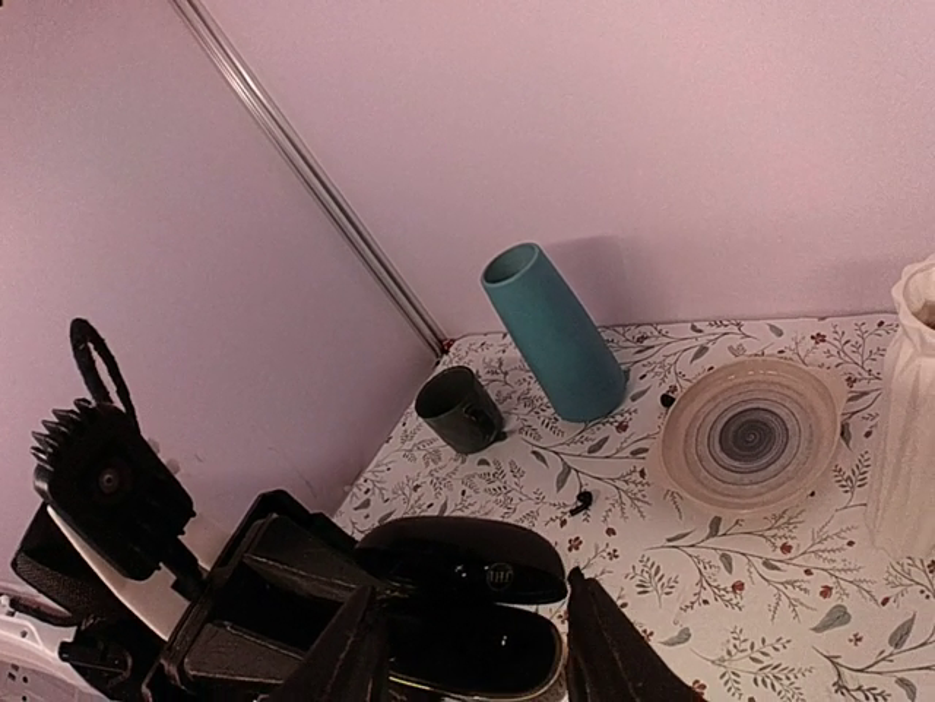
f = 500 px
Considering only the image's vertical axis, the way the teal vase lies from the case @ <468, 578> is up.
In terms of distance from the viewer, the black earbud is, compared with the case @ <468, 578>, farther.
Measured against the dark mug, the striped plate @ <753, 435> falls to the right in the image.
Which way the black earbud moves to reach the striped plate @ <753, 435>, left or right in the image: right.
depth from camera, the case @ <468, 578> vs the striped plate @ <753, 435>: closer
Camera depth of the teal vase relative to the case @ <468, 578>: farther.
To reach the striped plate @ <753, 435>, the teal vase would have to move horizontally in the image, toward the right.
